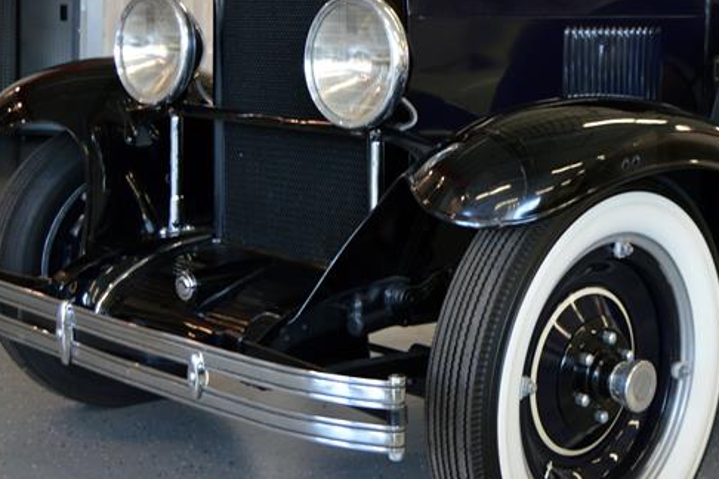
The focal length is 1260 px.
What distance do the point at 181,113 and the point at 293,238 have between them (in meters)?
0.44

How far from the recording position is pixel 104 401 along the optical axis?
3257mm

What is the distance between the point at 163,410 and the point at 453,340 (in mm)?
1453

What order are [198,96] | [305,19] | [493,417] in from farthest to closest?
[198,96] → [305,19] → [493,417]

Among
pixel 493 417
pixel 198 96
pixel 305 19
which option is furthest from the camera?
pixel 198 96

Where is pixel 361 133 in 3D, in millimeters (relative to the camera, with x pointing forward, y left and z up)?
(2433, -5, 204)

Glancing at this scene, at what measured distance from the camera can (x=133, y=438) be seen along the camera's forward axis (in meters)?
3.11

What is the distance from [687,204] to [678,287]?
163 mm

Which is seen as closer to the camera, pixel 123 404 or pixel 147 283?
pixel 147 283

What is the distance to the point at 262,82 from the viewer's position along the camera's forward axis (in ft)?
8.94

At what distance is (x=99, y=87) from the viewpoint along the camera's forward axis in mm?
3067

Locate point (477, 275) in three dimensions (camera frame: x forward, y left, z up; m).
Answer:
(2.05, -0.19, -0.06)

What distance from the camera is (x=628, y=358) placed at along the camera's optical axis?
228 cm

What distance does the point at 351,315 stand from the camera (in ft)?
8.01

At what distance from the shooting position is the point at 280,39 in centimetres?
267

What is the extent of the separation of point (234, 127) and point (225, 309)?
19.5 inches

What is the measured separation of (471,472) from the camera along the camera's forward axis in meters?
2.03

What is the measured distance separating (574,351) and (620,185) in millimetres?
323

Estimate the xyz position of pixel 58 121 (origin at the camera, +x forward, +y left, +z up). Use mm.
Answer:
(2985, 687, 273)

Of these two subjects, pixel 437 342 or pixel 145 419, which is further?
pixel 145 419

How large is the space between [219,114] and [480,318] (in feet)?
3.33

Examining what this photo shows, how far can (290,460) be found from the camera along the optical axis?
296 centimetres

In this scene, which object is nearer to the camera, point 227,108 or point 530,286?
point 530,286
